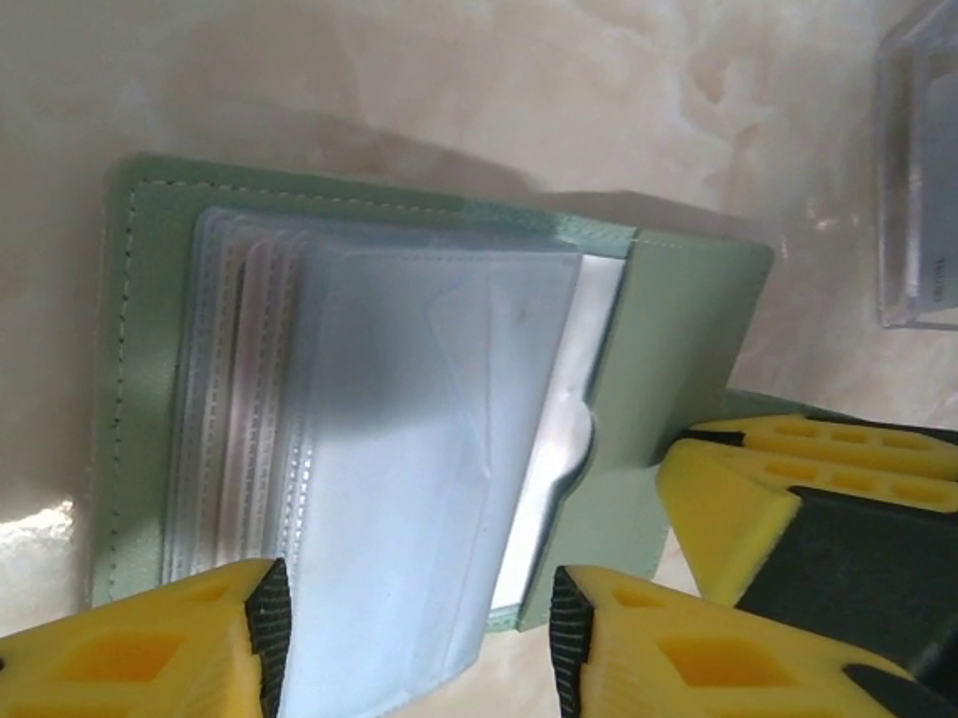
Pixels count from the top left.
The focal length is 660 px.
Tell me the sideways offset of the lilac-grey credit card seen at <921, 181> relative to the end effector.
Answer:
Right 14.9 centimetres
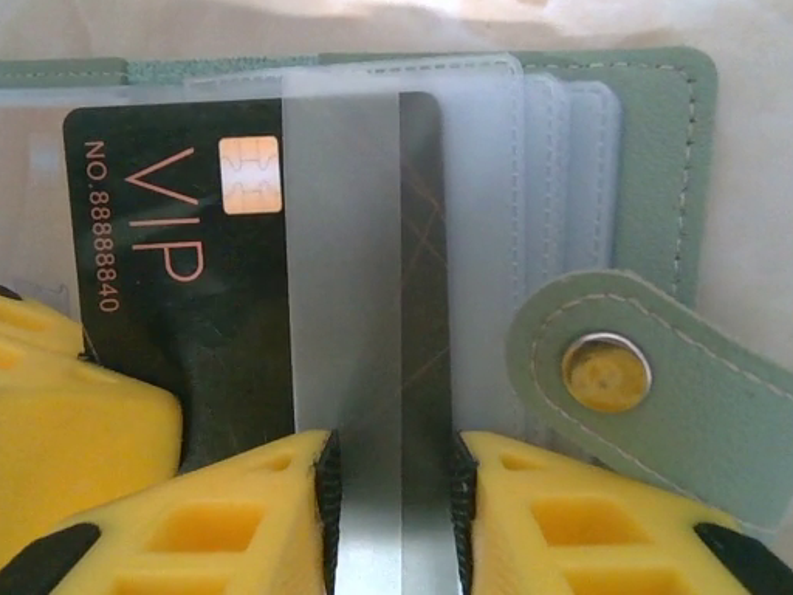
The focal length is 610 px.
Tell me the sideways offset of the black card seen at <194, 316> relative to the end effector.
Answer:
Left 3.4 centimetres
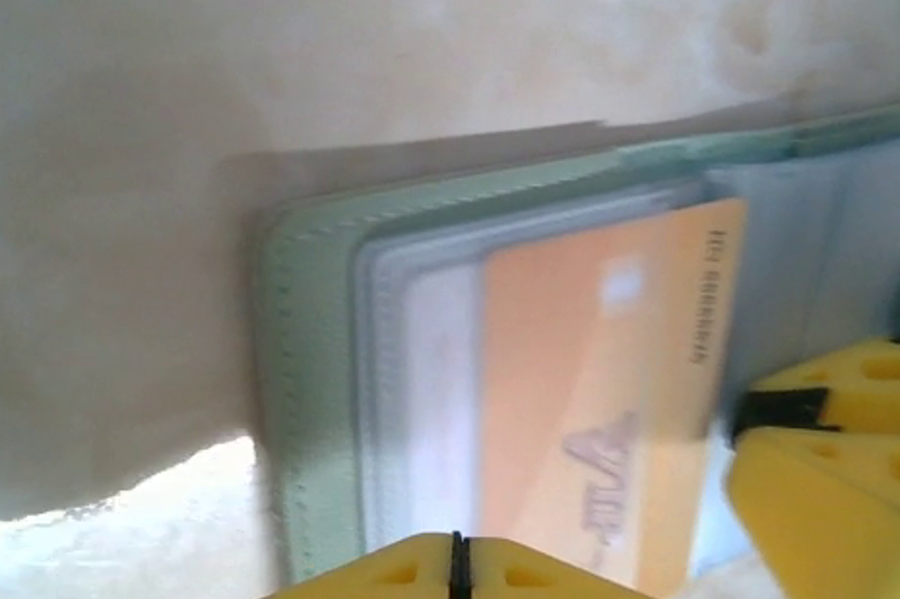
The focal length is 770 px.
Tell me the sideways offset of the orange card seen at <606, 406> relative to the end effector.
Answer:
Right 2.3 centimetres
